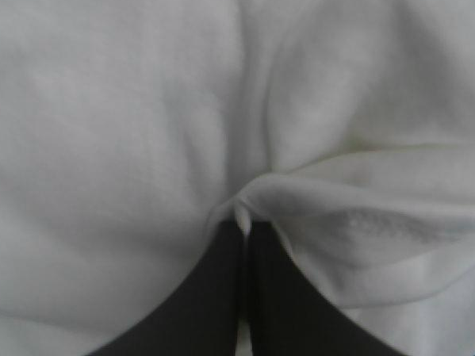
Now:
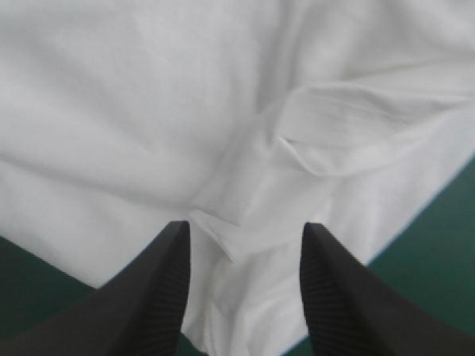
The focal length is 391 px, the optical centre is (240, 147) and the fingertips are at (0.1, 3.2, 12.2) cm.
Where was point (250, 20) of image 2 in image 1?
[201, 64]
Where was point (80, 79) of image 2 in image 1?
out of view
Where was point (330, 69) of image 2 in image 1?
[322, 138]
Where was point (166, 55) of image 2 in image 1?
[88, 122]
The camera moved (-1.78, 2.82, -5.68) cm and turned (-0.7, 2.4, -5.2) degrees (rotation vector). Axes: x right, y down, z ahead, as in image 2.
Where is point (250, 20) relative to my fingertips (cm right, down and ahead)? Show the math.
Match in image 1: (201, 64)
Lens distortion: small
With the camera's turn undone = (201, 64) rotated by (0.7, -2.4, 5.2) degrees = (192, 55)
Parallax in x = 192 − 250 = -58 px
Pixels from centre = 192 − 240 = -48 px
Depth = (focal length × move right − pixels from centre × move ahead) / parallax = (391 × (-1.78) − (-48) × (-5.68)) / (-58) = (-695.98 − 272.64) / (-58) = -968.62 / (-58) = 16.7 cm
Right of the camera = (x − centre x) × depth / focal length = (250 − 240) × 16.7 / 391 = 0.4 cm
Down from the camera = (y − centre y) × depth / focal length = (20 − 147) × 16.7 / 391 = -5.4 cm
Offset = (right, down, depth) − fingertips = (0.4, -5.4, 16.7) − (0.1, 3.2, 12.2) = (0.3, -8.6, 4.5) cm
Is that point where the fingertips would close? no
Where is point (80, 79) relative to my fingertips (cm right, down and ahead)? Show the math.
Match in image 1: out of view, so can't triangulate
Depth by eye ≈ 18.2 cm
Right of the camera = (x − centre x) × depth / focal length = (80 − 240) × 18.2 / 391 = -7.4 cm
Down from the camera = (y − centre y) × depth / focal length = (79 − 147) × 18.2 / 391 = -3.2 cm
Offset = (right, down, depth) − fingertips = (-7.4, -3.2, 18.2) − (0.1, 3.2, 12.2) = (-7.5, -6.4, 6.0) cm
Is that point where the fingertips would close? no
